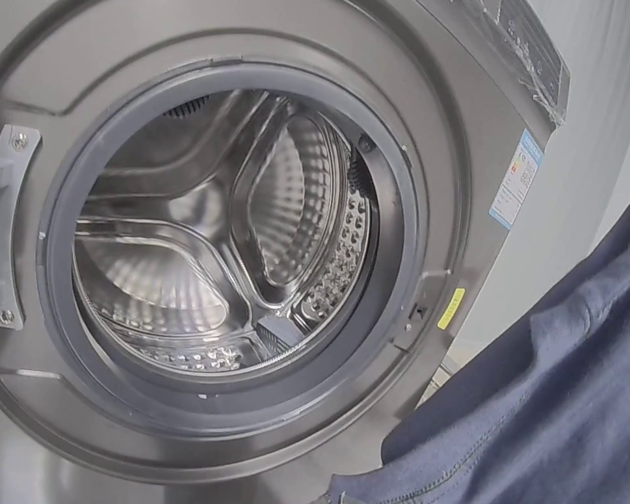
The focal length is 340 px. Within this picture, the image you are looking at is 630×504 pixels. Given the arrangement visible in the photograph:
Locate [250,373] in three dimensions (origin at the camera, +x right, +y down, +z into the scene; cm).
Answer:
(-7.7, 14.1, 37.6)

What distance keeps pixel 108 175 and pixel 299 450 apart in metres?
0.455

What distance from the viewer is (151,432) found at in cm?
26.2

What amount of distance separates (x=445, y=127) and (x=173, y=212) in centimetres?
38.8

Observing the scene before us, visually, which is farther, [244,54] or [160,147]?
[160,147]

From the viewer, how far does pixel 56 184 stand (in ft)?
0.587

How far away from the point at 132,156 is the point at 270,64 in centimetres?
32.7

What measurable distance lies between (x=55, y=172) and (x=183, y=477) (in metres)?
0.305

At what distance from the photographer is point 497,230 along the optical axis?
39.2 cm

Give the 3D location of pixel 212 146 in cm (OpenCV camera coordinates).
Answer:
(-14.9, -15.8, 48.8)

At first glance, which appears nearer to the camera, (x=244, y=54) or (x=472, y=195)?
(x=244, y=54)

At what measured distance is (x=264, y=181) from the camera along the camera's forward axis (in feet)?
1.830

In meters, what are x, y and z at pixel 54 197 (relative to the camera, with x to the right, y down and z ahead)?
(-0.159, -0.040, 0.180)

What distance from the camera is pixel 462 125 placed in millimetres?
309

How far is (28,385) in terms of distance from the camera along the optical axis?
200 mm

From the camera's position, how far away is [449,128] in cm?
30.9

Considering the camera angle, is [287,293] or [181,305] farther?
[287,293]

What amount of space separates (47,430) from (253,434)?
0.667ft

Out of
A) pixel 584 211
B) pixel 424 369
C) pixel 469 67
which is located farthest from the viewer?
pixel 584 211

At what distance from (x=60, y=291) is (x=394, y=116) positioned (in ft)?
0.951

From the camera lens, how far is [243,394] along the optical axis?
1.128 ft

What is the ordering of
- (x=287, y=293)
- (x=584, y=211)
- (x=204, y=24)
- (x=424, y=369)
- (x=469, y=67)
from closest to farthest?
1. (x=204, y=24)
2. (x=469, y=67)
3. (x=424, y=369)
4. (x=287, y=293)
5. (x=584, y=211)

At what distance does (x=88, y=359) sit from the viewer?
0.219m
